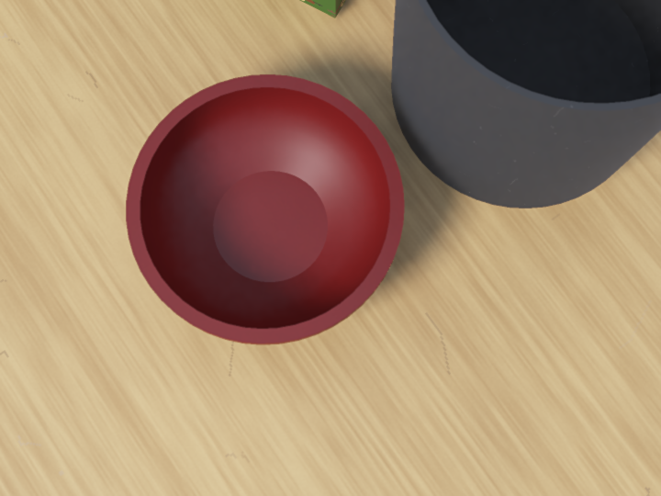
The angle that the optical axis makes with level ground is 77°.
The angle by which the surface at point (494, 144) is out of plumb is 1°.
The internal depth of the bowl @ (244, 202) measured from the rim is 24 mm.
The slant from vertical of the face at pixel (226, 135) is 44°.
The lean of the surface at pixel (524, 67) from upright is 90°.
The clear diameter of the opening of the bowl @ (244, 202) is 72 mm.
